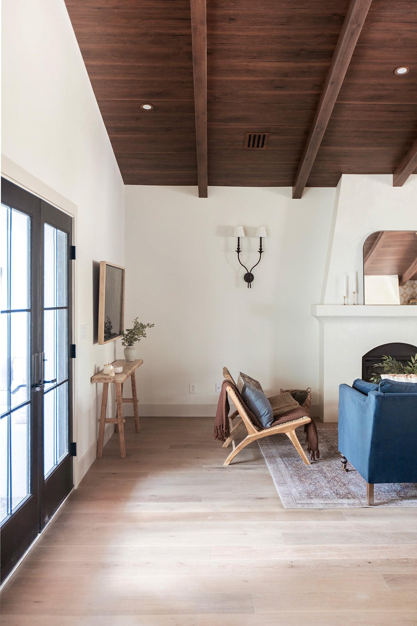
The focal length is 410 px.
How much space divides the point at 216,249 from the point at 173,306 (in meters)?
0.91

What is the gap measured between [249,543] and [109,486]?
1.29 m

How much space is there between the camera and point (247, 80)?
3688 mm

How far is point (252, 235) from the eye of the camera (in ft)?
17.2

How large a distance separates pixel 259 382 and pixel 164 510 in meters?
2.40

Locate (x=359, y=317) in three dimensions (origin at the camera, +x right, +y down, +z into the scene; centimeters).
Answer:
(185, 5, 508)

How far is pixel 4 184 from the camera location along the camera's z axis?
210 cm

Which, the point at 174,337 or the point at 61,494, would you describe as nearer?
the point at 61,494

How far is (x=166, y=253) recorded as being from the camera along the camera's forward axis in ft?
17.2

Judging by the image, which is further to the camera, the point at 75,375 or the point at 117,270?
the point at 117,270

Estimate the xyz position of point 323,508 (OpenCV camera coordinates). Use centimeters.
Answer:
(82, 139, 294)

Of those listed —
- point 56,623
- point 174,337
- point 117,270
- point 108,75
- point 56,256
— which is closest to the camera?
point 56,623

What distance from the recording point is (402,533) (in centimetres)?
262

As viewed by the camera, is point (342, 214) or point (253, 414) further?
point (342, 214)

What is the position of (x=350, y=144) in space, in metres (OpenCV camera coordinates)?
(1.54, -1.82, 4.48)

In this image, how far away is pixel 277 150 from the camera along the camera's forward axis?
457 cm

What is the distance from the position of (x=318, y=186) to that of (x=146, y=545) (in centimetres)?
442

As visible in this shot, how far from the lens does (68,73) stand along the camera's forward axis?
3145mm

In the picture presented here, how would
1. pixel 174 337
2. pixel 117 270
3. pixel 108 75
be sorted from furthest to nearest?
pixel 174 337 → pixel 117 270 → pixel 108 75

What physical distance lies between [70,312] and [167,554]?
182 centimetres

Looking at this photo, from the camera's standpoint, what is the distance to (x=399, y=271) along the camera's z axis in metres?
5.05

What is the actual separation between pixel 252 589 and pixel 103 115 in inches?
162

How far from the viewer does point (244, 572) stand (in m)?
2.24
